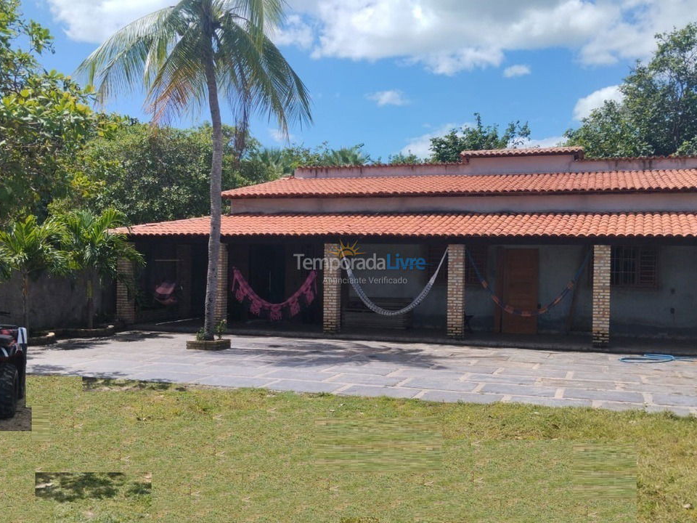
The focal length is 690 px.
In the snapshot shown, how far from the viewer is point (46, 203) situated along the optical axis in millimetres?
22517

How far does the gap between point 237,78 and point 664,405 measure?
9454 millimetres

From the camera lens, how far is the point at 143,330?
16.3 m

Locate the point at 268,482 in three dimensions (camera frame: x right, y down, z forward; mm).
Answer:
(-518, 1442, 4524)

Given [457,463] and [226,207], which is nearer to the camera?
[457,463]

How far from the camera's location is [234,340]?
576 inches

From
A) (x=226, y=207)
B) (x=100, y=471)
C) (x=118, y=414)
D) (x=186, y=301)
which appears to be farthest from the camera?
(x=226, y=207)

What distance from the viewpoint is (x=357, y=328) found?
16827mm

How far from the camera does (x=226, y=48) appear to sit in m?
12.9

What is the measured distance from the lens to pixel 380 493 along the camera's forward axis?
4.35 meters

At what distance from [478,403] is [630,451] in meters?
2.24

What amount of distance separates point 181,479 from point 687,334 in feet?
43.9

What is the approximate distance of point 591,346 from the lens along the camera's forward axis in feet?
43.8

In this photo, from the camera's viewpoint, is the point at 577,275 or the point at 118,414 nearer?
the point at 118,414

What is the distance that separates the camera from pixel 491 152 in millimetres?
19042

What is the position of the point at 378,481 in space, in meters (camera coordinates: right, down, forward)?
(0.20, 1.45, 4.58)

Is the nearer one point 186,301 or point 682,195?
point 682,195

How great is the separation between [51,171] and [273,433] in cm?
529

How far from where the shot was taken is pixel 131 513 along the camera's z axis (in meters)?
4.00

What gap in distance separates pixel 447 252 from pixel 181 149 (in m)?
13.3

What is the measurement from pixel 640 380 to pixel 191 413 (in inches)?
243

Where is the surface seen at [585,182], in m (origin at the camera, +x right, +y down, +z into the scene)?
(5.72, -1.90, 16.56)

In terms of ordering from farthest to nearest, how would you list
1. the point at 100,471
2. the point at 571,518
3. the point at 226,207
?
the point at 226,207 → the point at 100,471 → the point at 571,518
